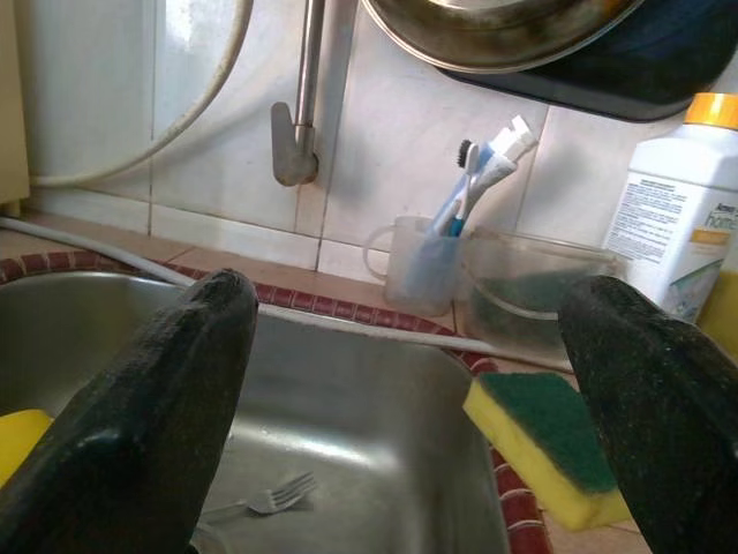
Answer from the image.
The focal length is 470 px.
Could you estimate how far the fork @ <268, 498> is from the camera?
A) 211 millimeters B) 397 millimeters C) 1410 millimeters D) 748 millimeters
B) 397 millimeters

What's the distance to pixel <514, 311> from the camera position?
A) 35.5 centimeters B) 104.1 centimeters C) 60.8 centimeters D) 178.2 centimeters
A) 35.5 centimeters

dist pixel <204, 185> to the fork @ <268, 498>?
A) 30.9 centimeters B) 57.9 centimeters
A) 30.9 centimeters

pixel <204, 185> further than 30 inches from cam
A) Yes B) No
B) No

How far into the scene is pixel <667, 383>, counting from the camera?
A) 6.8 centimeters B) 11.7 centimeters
A) 6.8 centimeters

